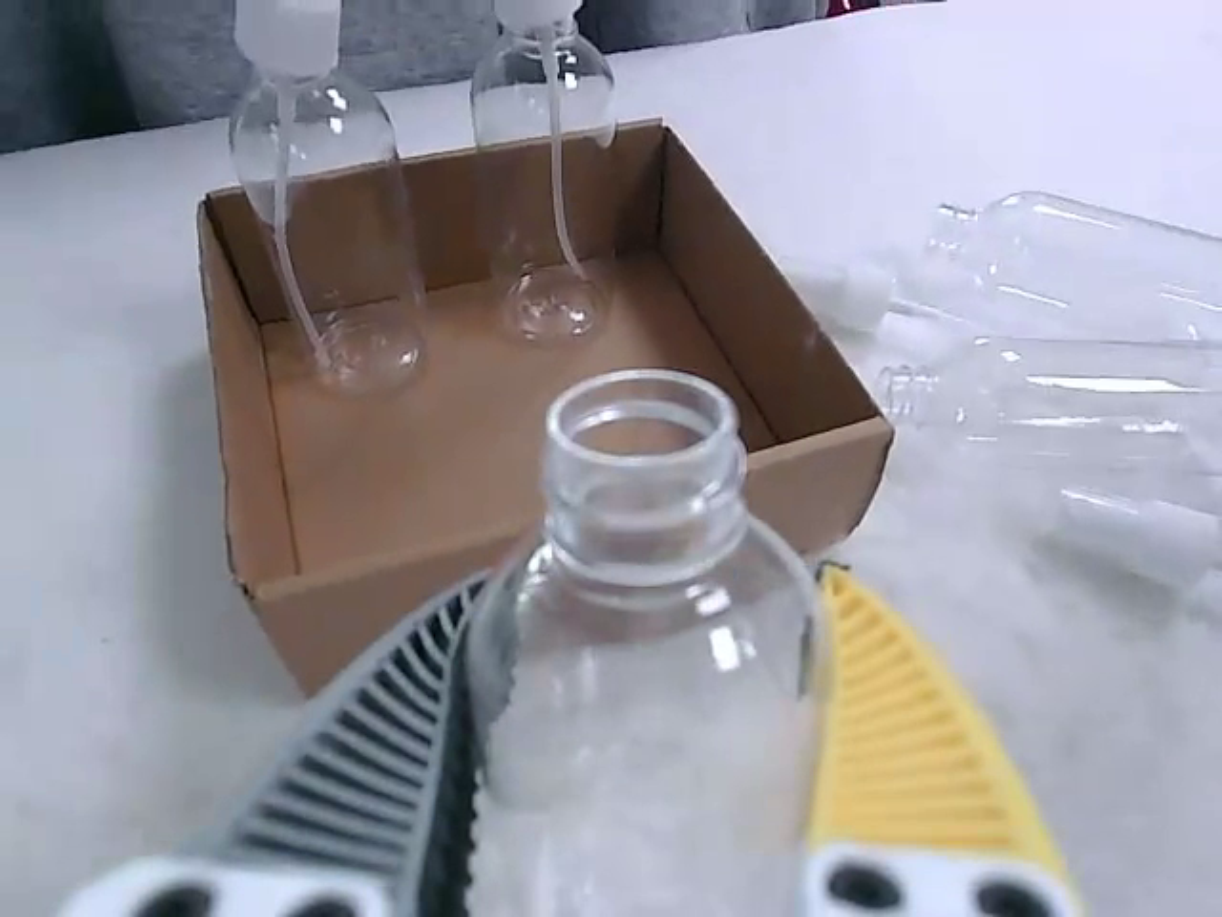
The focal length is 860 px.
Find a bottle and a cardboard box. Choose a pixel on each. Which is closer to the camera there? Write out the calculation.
Bottle: pixel (308, 123), depth ≈ 22.0 cm
Cardboard box: pixel (363, 505), depth ≈ 25.6 cm
Comparison: 22.0 < 25.6
Closer: bottle
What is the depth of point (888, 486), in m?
0.266
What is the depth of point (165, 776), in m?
0.206
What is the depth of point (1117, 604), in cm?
24.1
